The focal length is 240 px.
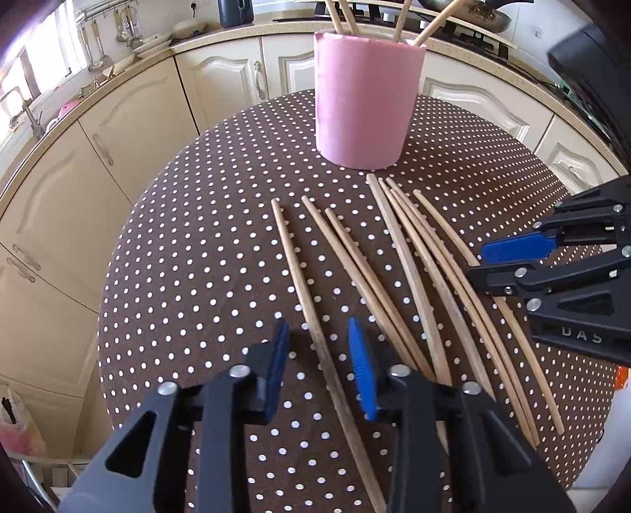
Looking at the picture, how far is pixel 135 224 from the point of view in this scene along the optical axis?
0.179 m

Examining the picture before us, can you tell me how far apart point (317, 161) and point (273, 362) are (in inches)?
6.93

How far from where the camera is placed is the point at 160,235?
172mm

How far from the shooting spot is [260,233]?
0.170 metres

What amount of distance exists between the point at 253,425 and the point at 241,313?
0.227ft

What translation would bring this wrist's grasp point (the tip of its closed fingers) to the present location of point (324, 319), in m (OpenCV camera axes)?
(0.004, -0.002, 0.011)

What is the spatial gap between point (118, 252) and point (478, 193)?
34.0 cm

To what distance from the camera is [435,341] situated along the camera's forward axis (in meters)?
0.125

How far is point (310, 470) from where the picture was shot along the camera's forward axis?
9.8cm

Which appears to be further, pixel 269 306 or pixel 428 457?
pixel 269 306

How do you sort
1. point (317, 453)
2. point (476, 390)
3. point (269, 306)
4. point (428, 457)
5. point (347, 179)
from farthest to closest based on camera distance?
point (347, 179)
point (269, 306)
point (317, 453)
point (476, 390)
point (428, 457)

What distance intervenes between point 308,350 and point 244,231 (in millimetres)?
96

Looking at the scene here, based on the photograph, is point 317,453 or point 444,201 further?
point 444,201

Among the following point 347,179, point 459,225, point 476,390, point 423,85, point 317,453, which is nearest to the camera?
point 476,390

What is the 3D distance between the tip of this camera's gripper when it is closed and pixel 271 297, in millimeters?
36

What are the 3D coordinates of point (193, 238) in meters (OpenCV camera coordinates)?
(-0.096, -0.019, 0.169)

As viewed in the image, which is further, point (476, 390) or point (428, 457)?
point (476, 390)

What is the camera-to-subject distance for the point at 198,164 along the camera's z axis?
0.212 meters

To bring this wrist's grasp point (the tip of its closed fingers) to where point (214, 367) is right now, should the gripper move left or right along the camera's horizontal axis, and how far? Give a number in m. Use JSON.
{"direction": "left", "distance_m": 0.061}

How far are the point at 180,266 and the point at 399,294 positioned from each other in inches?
6.06

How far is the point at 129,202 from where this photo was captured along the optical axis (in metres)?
0.710

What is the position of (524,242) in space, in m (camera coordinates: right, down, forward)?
(0.145, -0.015, 0.124)

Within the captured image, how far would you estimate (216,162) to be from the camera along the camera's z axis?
0.692 feet

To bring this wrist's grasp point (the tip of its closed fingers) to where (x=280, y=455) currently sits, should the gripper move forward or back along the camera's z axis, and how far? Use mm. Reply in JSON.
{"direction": "back", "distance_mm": 28}

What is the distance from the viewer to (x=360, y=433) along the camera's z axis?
0.108m

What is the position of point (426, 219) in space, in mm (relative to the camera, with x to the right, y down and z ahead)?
(85, -35, 174)

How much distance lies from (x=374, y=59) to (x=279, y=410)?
0.212m
